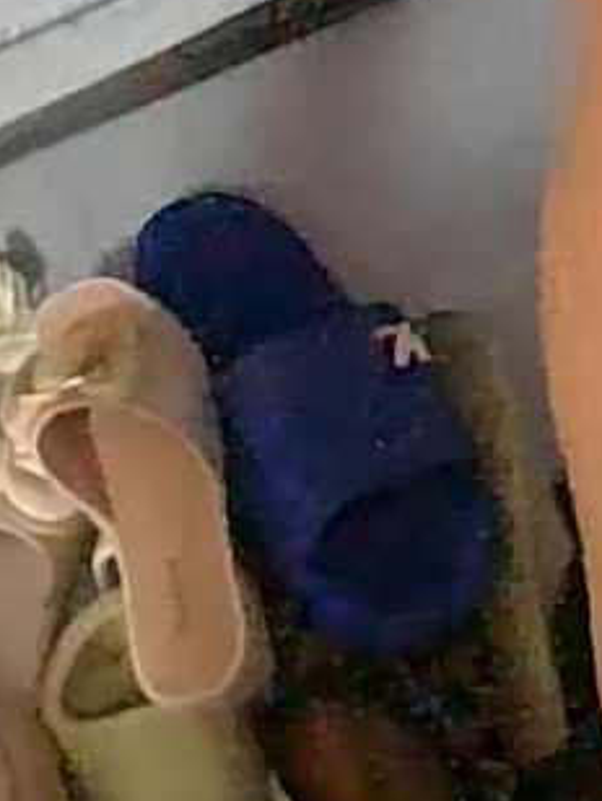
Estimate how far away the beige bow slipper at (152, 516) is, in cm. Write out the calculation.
Edges: (79, 281), (172, 707)
Actual span across the view ≈ 20.7 cm
Span in the image = sqrt((172 - 79)^2 + (707 - 281)^2) = 436 px
Focal length ≈ 1490 px
Distance = focal length * actual span / span in the image = 1490 * 20.7 / 436 = 70.7 cm
